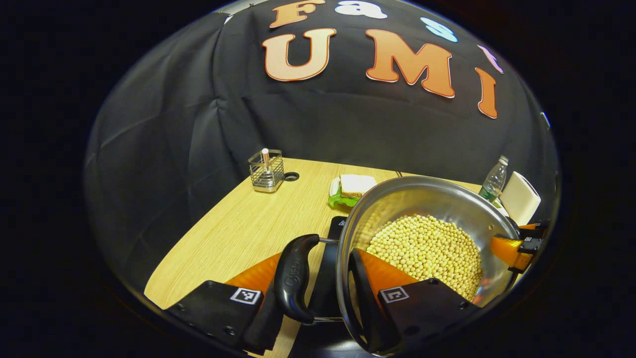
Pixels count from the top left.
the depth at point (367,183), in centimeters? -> 38.3 centimeters, roughly.
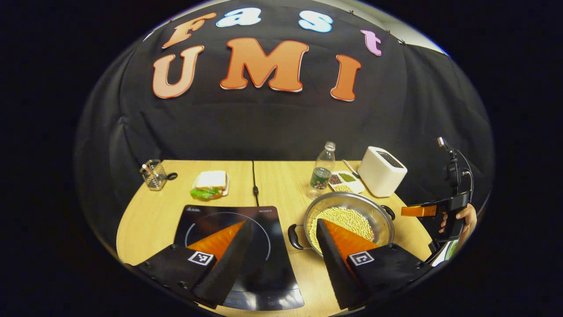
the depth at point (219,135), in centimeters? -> 57.5 centimeters, roughly.
